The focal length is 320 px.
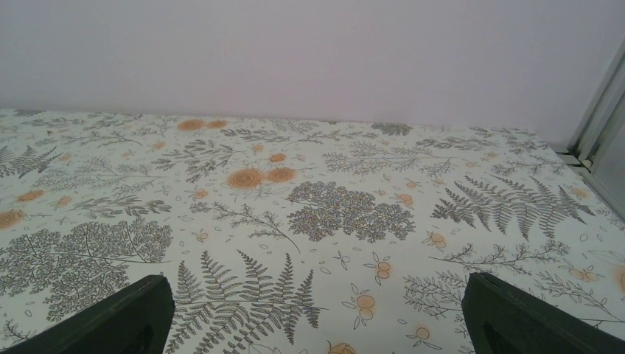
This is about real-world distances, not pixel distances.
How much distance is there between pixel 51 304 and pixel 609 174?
0.592 metres

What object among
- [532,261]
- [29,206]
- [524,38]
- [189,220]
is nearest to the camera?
[532,261]

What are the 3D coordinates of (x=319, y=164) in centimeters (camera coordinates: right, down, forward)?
(0.7, -1.9, 38.4)

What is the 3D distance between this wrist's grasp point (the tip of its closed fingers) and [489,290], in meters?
0.046

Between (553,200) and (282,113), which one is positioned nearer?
(553,200)

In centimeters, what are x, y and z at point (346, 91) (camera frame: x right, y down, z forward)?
(4.7, -12.6, 45.5)

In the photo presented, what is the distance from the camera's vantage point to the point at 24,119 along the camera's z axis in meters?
0.513

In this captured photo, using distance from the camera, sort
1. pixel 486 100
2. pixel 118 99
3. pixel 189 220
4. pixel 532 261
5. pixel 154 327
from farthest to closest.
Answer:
pixel 118 99 → pixel 486 100 → pixel 189 220 → pixel 532 261 → pixel 154 327

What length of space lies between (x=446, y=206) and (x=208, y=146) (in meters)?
0.304

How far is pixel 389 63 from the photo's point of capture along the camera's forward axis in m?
0.423

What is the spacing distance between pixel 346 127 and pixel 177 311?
0.327 m

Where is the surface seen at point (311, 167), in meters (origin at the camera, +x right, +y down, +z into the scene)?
(-0.003, -0.015, 0.380)

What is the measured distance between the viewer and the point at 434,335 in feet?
0.686

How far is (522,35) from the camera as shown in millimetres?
380

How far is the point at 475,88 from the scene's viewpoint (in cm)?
42.5

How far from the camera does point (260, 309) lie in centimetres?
22.8

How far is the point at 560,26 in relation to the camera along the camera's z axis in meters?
0.370

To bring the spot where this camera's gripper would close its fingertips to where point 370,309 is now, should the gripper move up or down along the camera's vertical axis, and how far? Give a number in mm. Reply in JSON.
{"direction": "down", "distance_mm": 59}

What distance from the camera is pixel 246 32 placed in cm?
42.4

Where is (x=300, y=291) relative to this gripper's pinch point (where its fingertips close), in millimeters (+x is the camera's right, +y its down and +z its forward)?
(-12, 51, 143)

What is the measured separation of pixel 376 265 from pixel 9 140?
0.542 m

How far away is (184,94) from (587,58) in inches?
21.61

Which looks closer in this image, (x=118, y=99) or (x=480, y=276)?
(x=480, y=276)

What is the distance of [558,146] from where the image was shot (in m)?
0.449

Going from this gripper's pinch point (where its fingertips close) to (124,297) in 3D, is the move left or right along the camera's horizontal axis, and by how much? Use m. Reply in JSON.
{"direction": "left", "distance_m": 0.048}

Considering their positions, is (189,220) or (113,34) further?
(113,34)

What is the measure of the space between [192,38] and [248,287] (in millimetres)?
362
